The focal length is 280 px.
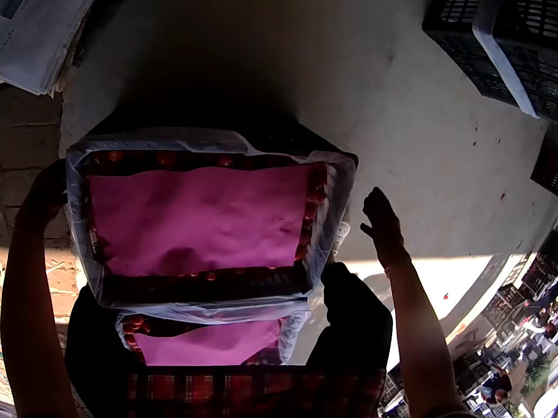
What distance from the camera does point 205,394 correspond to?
14.51 inches

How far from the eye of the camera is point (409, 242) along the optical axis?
1.154m

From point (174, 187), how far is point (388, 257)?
363 mm

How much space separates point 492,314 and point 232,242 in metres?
2.958

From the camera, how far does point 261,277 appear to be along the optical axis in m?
0.625

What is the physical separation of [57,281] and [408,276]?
3.317ft

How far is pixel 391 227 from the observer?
1.377 feet

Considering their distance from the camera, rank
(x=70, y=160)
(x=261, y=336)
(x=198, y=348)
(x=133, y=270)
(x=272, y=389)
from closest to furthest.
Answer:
(x=70, y=160) < (x=272, y=389) < (x=133, y=270) < (x=198, y=348) < (x=261, y=336)

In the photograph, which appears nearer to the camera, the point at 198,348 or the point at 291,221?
the point at 291,221

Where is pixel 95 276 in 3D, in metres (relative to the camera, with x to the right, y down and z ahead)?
(-0.356, 0.127, 0.441)

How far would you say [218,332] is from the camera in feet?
1.963

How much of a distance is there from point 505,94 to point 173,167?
1.128 metres

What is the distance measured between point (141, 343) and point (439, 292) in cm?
165.0

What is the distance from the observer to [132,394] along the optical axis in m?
0.332

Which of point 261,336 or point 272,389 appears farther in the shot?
point 261,336

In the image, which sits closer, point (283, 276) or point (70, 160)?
point (70, 160)

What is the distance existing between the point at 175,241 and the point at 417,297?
425mm

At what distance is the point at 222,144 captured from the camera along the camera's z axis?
39.6 centimetres

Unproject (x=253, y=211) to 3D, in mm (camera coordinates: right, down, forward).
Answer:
(-46, 4, 513)

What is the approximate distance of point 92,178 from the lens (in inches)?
14.24

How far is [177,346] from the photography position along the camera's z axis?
58.1 centimetres

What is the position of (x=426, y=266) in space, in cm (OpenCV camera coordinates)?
(76.7, 29.0, 127.4)

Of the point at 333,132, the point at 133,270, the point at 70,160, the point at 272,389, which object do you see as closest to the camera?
the point at 70,160
